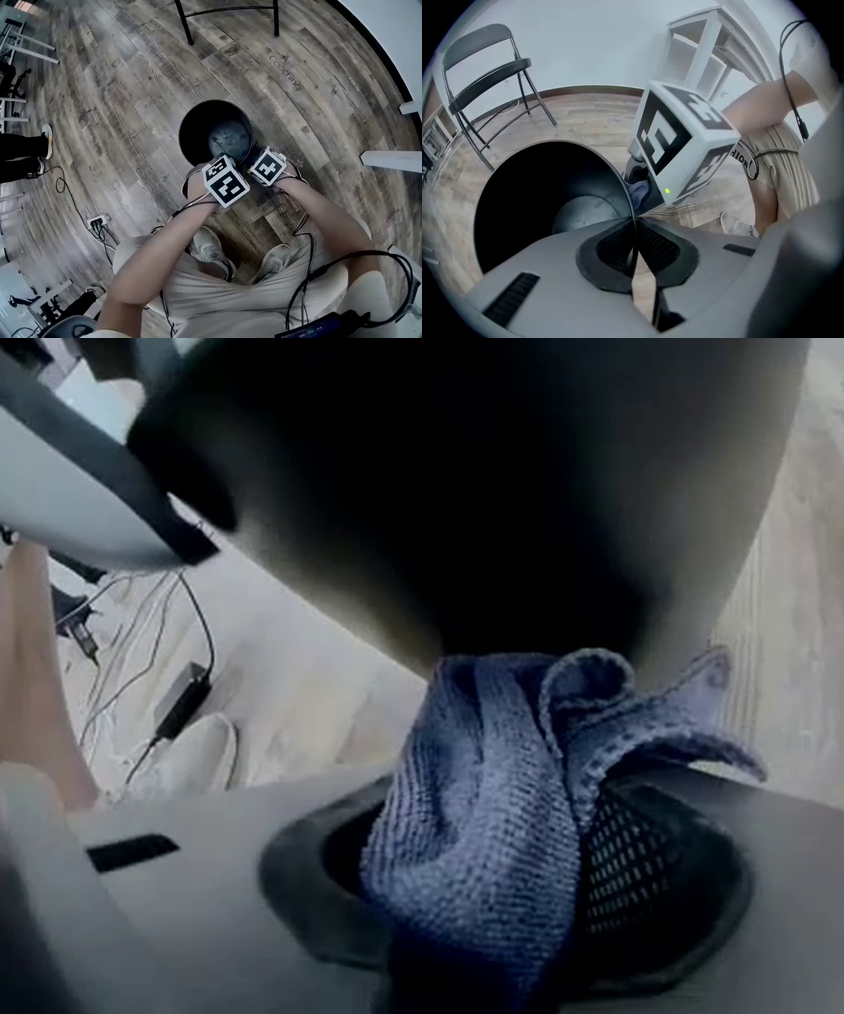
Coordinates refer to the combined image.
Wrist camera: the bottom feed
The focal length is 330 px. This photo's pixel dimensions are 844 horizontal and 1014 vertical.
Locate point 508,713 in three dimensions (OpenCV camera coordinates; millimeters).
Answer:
(21, 10, 82)

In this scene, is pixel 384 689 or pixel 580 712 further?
pixel 384 689

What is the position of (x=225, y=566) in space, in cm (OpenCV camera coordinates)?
(-40.5, -19.7, 64.2)

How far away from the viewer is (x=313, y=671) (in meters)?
0.389

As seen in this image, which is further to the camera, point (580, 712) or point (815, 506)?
point (815, 506)

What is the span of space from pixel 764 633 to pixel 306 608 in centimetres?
48.3

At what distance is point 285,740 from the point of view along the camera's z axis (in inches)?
14.71

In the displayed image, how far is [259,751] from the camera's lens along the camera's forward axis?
0.392m

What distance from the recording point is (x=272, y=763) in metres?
0.374

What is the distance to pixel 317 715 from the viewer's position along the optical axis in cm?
36.1

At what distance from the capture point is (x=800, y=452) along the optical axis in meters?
0.153

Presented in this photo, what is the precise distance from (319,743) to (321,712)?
3.2cm

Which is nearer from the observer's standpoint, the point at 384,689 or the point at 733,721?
the point at 733,721

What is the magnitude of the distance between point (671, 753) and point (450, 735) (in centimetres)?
5.5

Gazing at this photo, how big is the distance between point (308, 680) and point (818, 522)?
0.536 meters

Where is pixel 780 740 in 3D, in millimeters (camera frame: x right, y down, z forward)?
(221, 60, 147)

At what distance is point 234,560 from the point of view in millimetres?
633

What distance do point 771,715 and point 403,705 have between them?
11.23 inches

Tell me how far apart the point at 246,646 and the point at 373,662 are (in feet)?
0.808

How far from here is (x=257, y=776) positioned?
0.381 meters

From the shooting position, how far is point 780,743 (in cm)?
14.6
